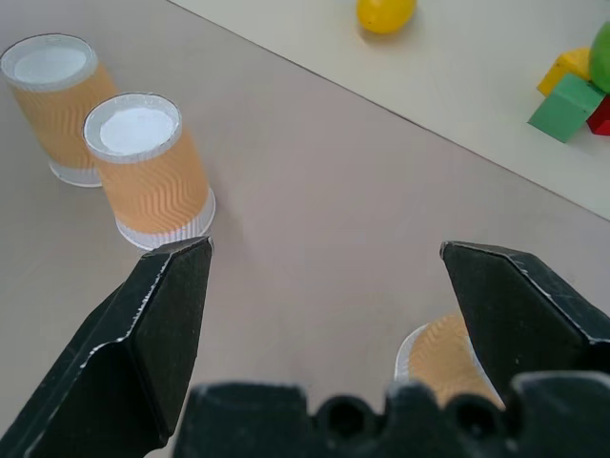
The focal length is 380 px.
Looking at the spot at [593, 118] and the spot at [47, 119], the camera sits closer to the spot at [47, 119].
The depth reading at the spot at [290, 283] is 27 cm.
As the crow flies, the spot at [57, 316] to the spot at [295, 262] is 16 cm.
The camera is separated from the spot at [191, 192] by 25 cm.
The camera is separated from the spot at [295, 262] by 28 cm.
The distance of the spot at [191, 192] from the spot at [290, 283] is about 9 cm.
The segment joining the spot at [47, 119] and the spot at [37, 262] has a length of 10 cm.
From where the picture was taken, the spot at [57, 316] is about 24 cm away.
